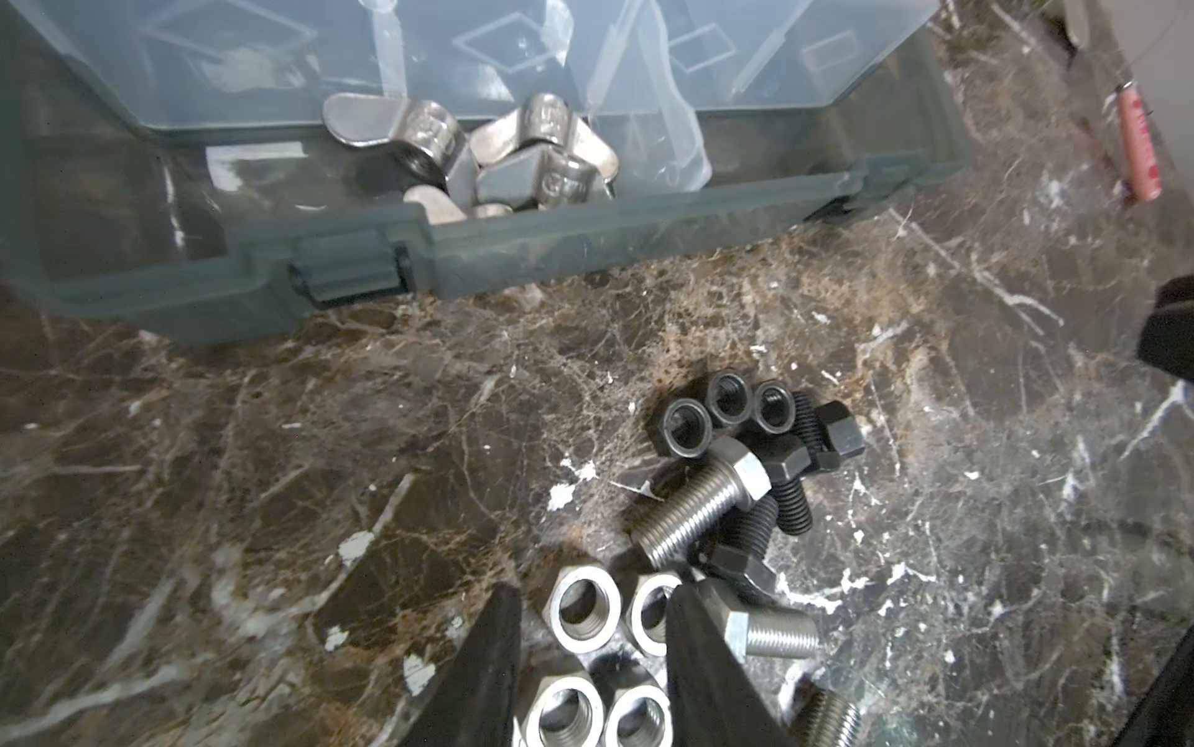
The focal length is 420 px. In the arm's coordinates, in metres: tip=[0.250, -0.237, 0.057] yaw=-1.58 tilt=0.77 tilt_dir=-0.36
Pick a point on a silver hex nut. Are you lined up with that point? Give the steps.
Silver hex nut: pixel (585, 602)
Where the gripper would land, going straight down: (549, 578)
Error right in the image ≈ 0.015 m
Error up in the image ≈ -0.010 m
Image right, in the arm's axes = (cos(yaw), sin(yaw)) = (cos(-1.58), sin(-1.58)) = (-0.009, -1.000)
Image up, in the arm's axes = (-sin(yaw), cos(yaw)) = (1.000, -0.009)
Move = error right * image right + error up * image up = 0.015 * (-0.009, -1.000) + (-0.010) * (1.000, -0.009) = (-0.010, -0.015) m
New position = tip + move = (0.250, -0.237) + (-0.010, -0.015) = (0.240, -0.252) m
Distance to move = sqrt((-0.010)^2 + (-0.015)^2) = 0.018 m
Lined up (within 0.02 m)? 0.018 < 0.02, so yes
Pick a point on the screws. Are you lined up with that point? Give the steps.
Screws: pixel (691, 517)
Where the gripper would land, going straight down: (549, 578)
Error right in the image ≈ 0.047 m
Error up in the image ≈ 0.015 m
Image right, in the arm's axes = (cos(yaw), sin(yaw)) = (cos(-1.58), sin(-1.58)) = (-0.009, -1.000)
Image up, in the arm's axes = (-sin(yaw), cos(yaw)) = (1.000, -0.009)
Move = error right * image right + error up * image up = 0.047 * (-0.009, -1.000) + 0.015 * (1.000, -0.009) = (0.015, -0.047) m
New position = tip + move = (0.250, -0.237) + (0.015, -0.047) = (0.265, -0.284) m
Distance to move = sqrt(0.015^2 + (-0.047)^2) = 0.049 m
Lined up (within 0.02 m)? 0.049 >= 0.02, so no
